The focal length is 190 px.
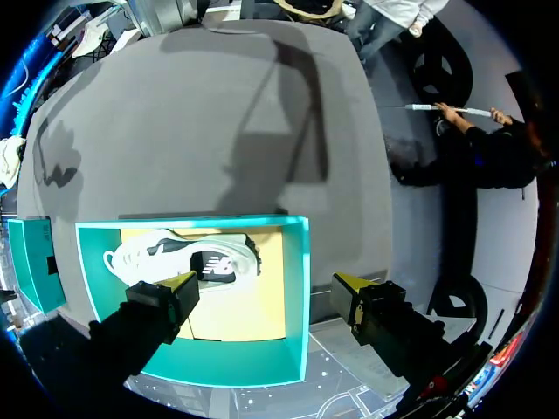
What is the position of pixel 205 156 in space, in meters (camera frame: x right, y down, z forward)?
(-0.134, -0.103, 0.337)

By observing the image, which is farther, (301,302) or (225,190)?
(225,190)

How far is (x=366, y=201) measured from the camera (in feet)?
1.263

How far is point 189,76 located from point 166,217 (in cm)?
34.0

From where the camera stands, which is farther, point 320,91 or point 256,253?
point 320,91

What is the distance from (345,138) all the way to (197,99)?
0.345 metres

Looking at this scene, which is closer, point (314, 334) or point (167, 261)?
point (167, 261)

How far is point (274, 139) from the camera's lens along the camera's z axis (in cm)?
35.7

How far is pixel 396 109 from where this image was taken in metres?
0.410

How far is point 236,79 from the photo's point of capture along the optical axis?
1.132ft

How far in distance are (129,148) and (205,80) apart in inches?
9.30

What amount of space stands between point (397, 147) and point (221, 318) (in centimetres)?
60.7

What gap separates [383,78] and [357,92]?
172mm

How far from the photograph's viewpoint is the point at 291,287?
0.293 m

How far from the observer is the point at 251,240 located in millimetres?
344

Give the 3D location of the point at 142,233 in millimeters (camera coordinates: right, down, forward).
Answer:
(-269, 51, 309)

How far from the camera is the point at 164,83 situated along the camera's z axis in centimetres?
32.0

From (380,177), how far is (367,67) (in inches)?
14.67

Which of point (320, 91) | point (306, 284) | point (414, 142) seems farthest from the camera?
point (414, 142)

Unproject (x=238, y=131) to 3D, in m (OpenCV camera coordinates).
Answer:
(-0.070, -0.157, 0.347)

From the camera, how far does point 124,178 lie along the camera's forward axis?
0.310m

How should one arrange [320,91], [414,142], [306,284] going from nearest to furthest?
[306,284], [320,91], [414,142]

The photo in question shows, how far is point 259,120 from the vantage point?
1.156ft
